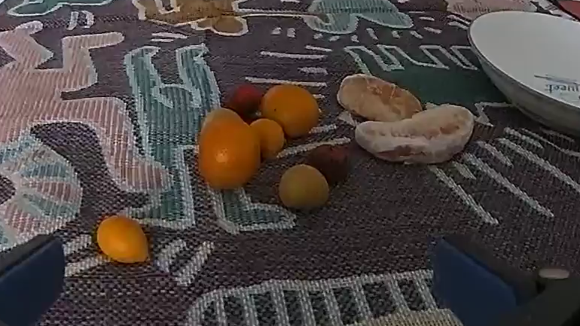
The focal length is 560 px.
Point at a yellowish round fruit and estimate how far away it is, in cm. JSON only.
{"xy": [302, 186], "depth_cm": 30.5}
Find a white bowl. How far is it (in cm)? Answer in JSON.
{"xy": [574, 77], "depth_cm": 46.4}
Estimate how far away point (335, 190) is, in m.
0.33
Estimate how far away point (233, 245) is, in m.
0.28
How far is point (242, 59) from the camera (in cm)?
46.4
